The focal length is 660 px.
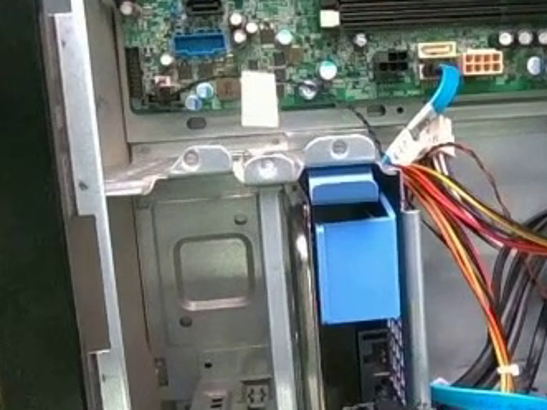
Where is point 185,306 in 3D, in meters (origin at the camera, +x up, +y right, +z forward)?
(-0.050, -0.042, 0.327)

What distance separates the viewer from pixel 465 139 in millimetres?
316

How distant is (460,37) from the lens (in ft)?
0.971

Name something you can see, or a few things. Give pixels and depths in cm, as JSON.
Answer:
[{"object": "disk", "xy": [369, 369], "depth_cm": 17.6}]

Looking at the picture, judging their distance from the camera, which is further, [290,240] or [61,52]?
[290,240]

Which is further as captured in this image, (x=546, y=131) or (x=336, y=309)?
(x=546, y=131)

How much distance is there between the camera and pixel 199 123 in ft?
1.015

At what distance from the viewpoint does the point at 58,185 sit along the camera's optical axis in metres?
0.148

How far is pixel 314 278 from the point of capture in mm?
173

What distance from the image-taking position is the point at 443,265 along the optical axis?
1.064 feet

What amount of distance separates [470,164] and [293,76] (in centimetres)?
9.8

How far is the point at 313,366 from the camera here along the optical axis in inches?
6.98

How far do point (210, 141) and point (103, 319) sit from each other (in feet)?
0.544

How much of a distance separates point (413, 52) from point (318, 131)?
0.058 m

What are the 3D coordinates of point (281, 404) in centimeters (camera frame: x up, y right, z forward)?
(-5.3, 0.2, 17.6)

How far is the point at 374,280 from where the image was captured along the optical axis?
16.8cm

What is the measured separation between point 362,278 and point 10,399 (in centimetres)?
8.7

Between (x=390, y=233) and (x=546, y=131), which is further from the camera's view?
(x=546, y=131)
